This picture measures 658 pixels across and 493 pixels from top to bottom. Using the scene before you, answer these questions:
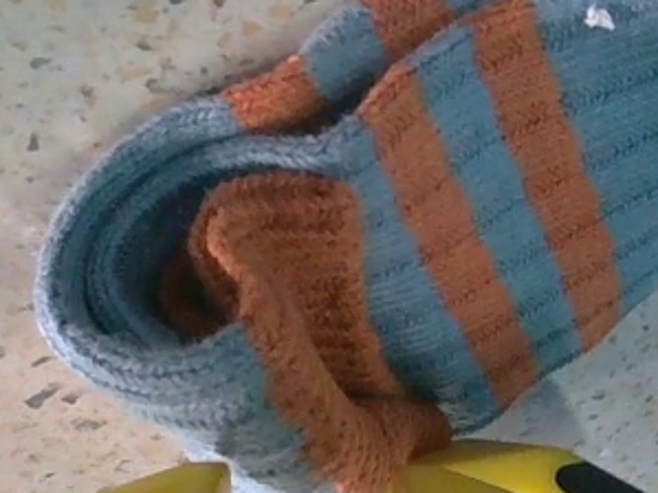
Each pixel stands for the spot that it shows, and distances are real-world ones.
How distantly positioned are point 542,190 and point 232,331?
55 mm

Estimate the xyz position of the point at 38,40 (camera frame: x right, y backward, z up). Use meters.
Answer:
(-0.032, -0.090, 0.022)

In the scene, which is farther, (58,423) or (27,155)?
(58,423)

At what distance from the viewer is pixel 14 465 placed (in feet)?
0.439

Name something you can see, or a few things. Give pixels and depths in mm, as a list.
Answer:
- grey-blue sock (586, 130): 123 mm

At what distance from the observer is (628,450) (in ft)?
0.751

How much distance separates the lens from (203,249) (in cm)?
10.2

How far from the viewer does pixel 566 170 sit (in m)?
0.127

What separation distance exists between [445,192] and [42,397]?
0.216ft

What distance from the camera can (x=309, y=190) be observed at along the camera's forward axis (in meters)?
0.104

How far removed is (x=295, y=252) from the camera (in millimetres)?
107

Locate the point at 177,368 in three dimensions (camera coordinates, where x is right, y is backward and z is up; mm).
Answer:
(-17, -96, -13)

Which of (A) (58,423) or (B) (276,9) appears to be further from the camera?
(A) (58,423)

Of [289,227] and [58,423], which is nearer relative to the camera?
[289,227]

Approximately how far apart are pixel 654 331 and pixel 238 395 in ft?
0.409

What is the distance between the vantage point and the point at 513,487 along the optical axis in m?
0.130

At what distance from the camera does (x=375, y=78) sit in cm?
10.5
